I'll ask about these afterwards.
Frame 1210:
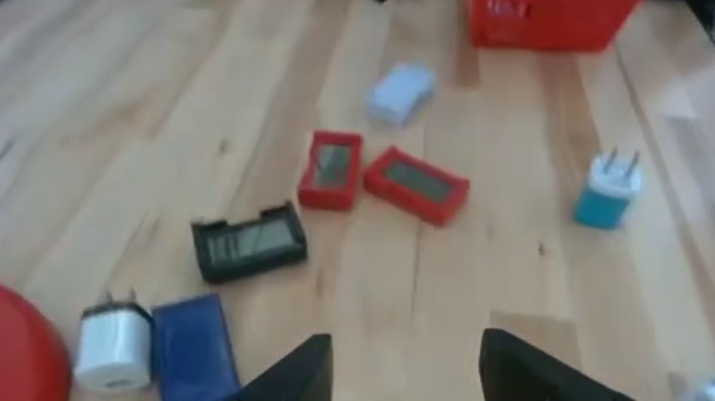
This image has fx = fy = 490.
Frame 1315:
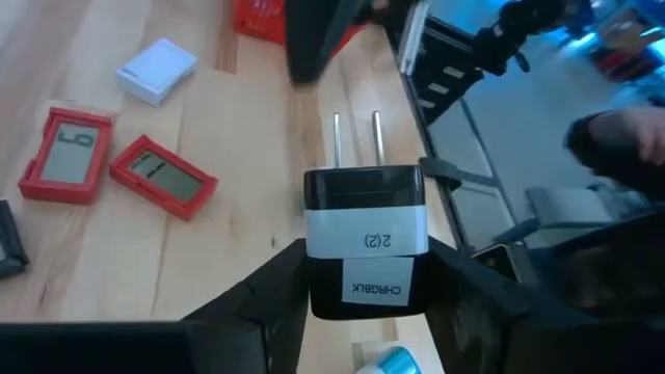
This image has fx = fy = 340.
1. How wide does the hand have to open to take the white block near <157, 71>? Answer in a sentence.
To grasp the white block near <157, 71>, the gripper must open about 39mm.
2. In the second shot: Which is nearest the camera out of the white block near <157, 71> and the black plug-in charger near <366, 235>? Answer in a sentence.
Looking at the white block near <157, 71> and the black plug-in charger near <366, 235>, what sits nearer the lens is the black plug-in charger.
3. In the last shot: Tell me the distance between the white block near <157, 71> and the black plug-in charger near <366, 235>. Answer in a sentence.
The distance of the white block near <157, 71> from the black plug-in charger near <366, 235> is about 264mm.
